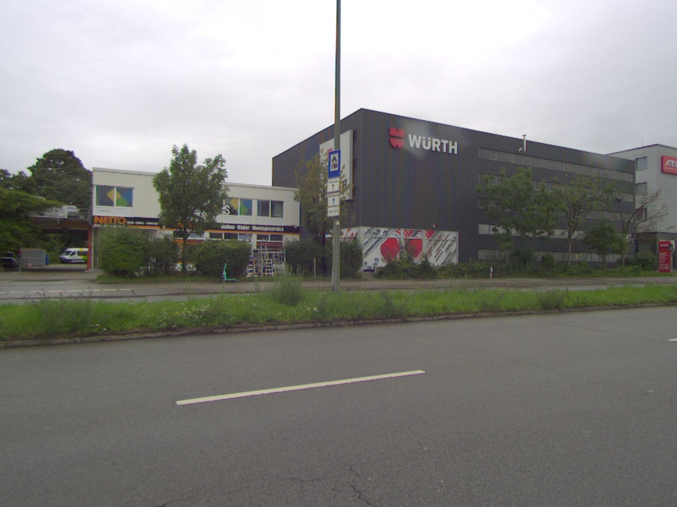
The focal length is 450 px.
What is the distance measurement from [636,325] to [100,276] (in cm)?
2224

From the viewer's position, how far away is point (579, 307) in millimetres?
12468

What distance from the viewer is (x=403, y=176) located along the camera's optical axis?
121ft

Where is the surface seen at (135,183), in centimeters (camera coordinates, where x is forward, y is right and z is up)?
(3563, -1644, 542)

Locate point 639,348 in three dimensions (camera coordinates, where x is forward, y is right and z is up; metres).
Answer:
(7.25, 4.67, -1.42)

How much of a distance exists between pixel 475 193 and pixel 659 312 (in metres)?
30.0

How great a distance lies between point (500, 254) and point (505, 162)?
824cm

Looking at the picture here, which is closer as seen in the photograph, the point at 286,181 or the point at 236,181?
the point at 236,181

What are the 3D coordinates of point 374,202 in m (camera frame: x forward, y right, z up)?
(35.22, 2.74, 3.86)

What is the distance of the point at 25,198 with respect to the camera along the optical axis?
1363 inches

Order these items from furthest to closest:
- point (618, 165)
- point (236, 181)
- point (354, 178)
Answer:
1. point (618, 165)
2. point (236, 181)
3. point (354, 178)

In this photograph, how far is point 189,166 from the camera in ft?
85.0

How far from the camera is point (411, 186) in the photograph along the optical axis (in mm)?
37037

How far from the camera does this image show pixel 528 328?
8685 mm

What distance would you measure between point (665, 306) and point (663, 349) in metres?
7.33

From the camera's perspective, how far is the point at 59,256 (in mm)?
71511

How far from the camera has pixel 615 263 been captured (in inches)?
1757

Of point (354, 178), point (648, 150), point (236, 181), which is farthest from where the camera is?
point (648, 150)

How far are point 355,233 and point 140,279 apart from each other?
17221 mm

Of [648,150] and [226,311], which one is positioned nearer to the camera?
[226,311]

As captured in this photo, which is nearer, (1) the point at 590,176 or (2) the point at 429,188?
(2) the point at 429,188

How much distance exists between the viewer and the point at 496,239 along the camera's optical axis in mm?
36987

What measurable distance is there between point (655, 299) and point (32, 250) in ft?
216
